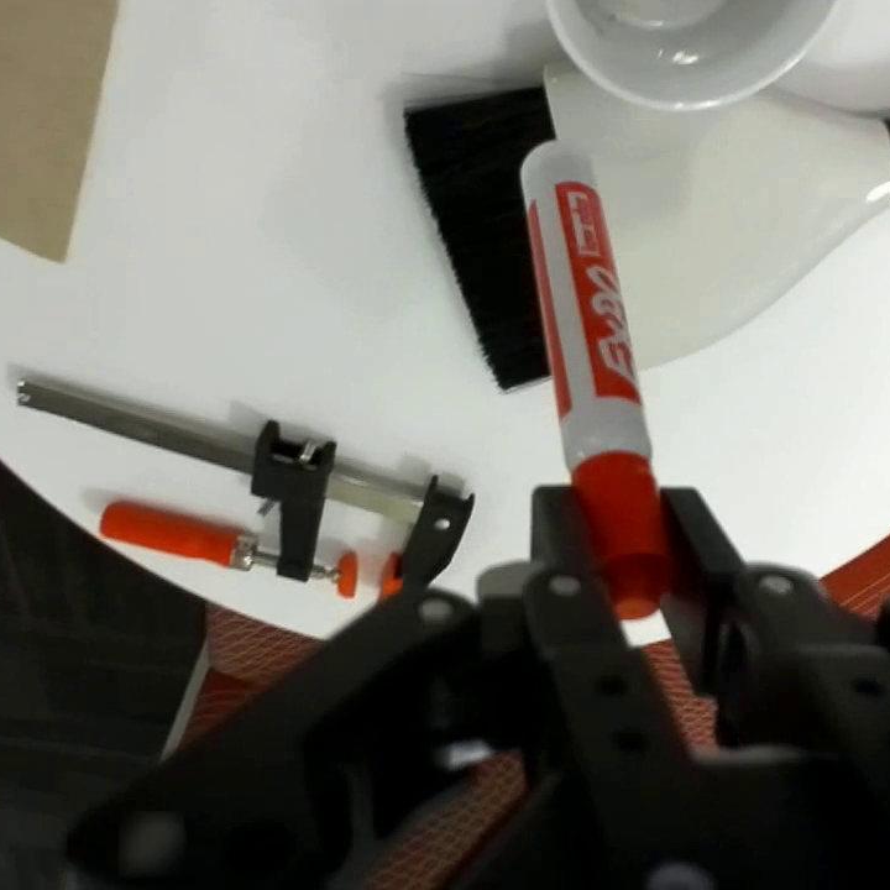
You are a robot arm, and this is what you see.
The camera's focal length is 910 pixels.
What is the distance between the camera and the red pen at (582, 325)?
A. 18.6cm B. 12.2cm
A
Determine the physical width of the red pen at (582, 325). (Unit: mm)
16mm.
